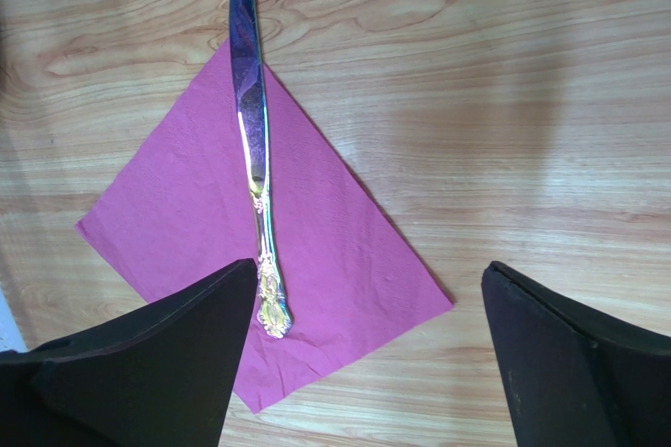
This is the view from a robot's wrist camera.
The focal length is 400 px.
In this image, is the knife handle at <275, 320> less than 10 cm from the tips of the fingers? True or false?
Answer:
False.
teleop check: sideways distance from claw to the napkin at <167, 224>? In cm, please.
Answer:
14.1 left
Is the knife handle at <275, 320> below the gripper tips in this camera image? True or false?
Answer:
True.
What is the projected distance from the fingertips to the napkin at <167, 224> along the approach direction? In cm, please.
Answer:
9.5
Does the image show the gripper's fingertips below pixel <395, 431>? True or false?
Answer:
False.
